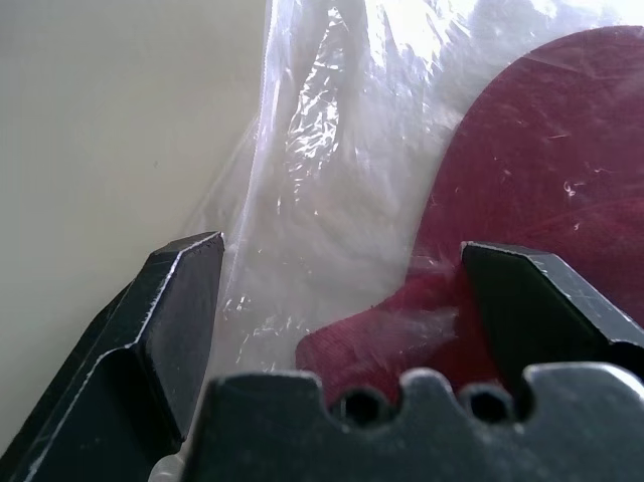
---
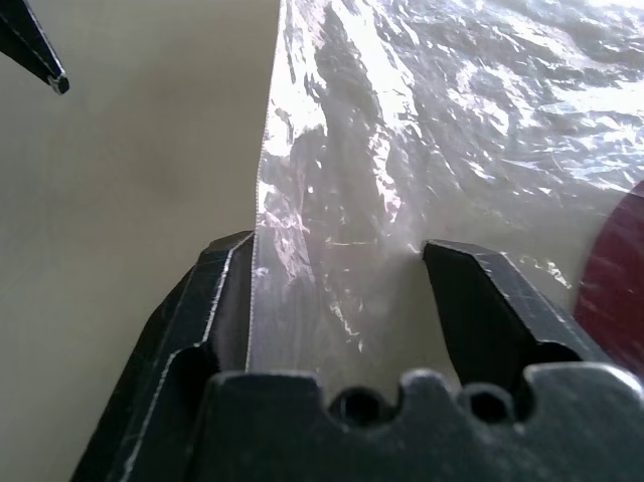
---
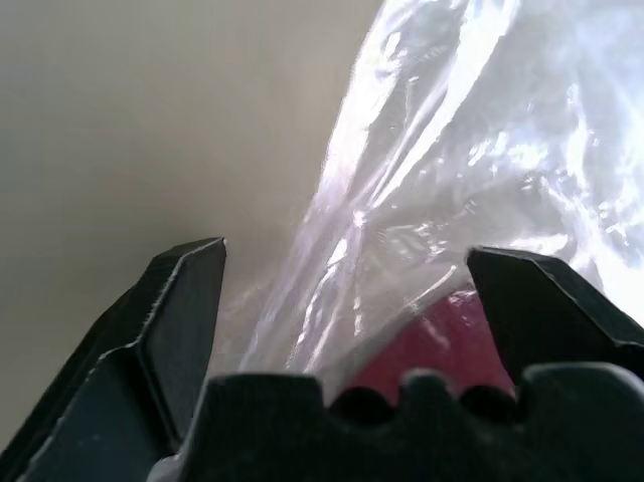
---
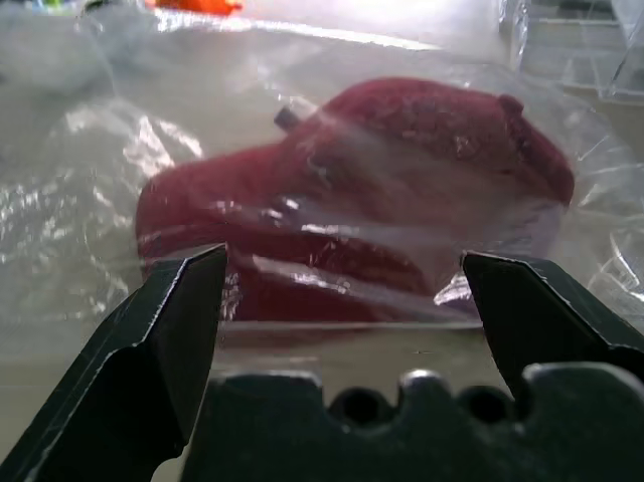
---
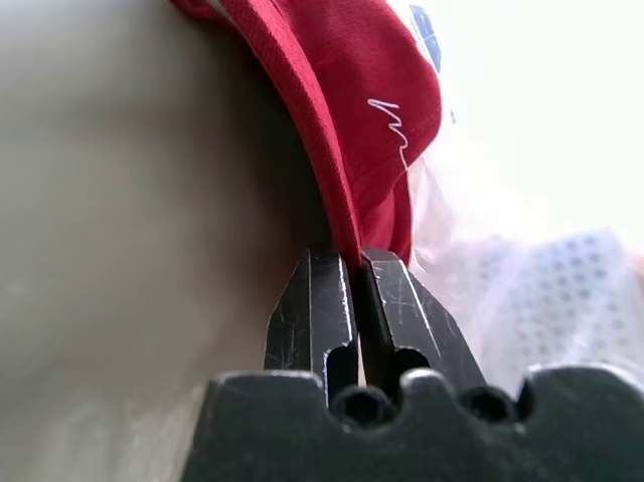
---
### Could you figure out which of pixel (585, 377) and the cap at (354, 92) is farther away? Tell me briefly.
I think the cap at (354, 92).

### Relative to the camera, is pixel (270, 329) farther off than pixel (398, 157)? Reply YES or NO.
NO

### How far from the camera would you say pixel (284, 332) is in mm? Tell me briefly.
About 68 millimeters.

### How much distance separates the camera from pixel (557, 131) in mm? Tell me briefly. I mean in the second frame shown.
About 116 millimeters.

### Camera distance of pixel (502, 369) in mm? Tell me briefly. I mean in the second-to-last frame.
It's about 84 millimeters away.

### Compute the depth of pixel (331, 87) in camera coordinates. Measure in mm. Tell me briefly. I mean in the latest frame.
121 millimeters.

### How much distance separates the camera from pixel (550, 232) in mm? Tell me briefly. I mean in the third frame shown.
That's 144 millimeters.

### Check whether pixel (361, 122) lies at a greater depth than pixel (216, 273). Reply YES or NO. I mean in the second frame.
YES

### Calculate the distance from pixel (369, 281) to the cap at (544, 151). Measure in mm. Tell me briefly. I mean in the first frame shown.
It's about 60 millimeters.

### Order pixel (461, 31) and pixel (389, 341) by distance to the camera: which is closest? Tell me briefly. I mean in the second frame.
Pixel (389, 341) is in front.

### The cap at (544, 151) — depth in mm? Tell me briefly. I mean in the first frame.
Approximately 108 millimeters.

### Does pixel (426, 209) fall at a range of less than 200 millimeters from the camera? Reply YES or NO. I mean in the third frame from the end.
YES

